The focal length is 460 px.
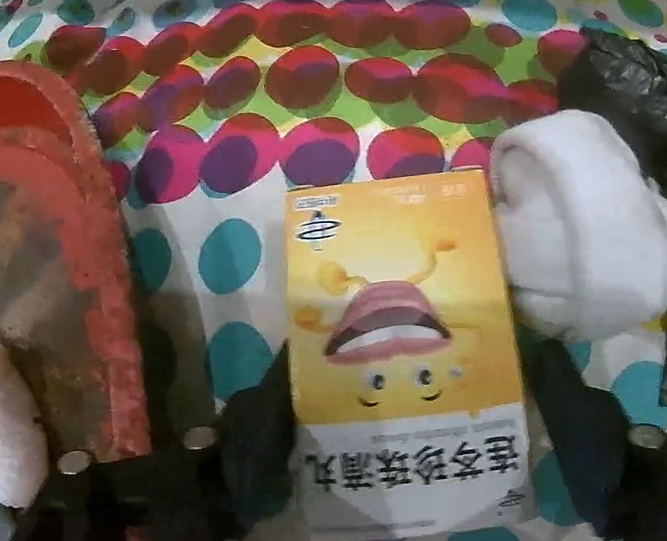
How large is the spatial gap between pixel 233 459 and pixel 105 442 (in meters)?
0.08

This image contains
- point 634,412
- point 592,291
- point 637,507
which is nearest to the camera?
point 637,507

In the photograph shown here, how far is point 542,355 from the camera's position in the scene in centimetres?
9.6

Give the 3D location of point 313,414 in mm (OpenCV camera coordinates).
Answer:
(-5, 32, 98)

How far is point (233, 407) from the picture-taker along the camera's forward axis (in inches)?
3.68

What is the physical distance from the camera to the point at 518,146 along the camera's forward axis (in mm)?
95

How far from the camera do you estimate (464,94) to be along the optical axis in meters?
0.15

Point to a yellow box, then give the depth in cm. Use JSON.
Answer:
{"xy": [401, 329], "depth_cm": 9.9}

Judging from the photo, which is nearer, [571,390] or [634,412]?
[571,390]

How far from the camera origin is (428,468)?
90 mm

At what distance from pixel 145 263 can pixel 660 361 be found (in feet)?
0.56

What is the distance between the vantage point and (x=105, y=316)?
0.10 metres

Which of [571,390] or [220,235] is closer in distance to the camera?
[571,390]

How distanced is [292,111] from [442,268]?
0.09m

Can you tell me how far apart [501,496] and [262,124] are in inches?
5.47

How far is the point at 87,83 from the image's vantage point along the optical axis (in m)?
0.18

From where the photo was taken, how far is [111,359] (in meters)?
0.10

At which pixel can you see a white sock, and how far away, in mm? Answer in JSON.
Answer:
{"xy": [589, 233], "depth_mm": 81}

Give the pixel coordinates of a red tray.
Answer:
(80, 204)

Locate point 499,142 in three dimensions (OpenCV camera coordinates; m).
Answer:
(0.039, -0.031, 0.101)
